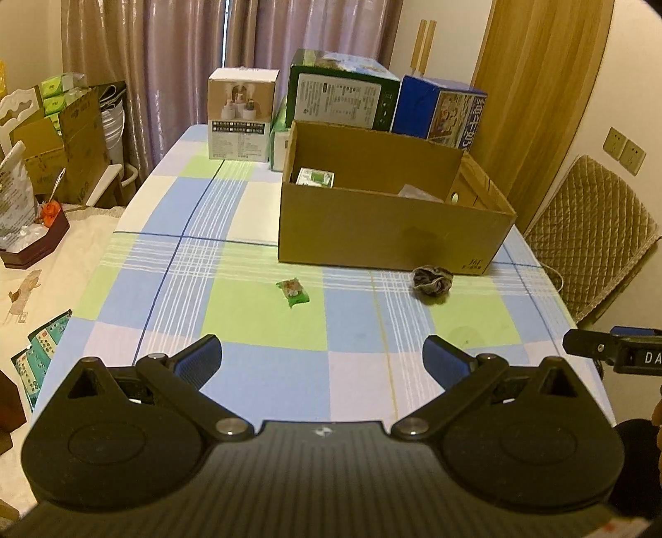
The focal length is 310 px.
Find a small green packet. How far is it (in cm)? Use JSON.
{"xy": [294, 292], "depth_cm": 38.3}
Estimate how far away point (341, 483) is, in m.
0.04
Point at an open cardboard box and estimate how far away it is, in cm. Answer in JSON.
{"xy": [389, 232], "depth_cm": 39.8}
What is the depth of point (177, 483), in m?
0.04
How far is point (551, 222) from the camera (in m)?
0.86
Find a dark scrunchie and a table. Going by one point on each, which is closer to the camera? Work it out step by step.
Dark scrunchie: at (432, 280), depth ≈ 39.8 cm
Table: at (265, 385), depth ≈ 30.1 cm
Compare the depths: 30.1 < 39.8
Closer: table
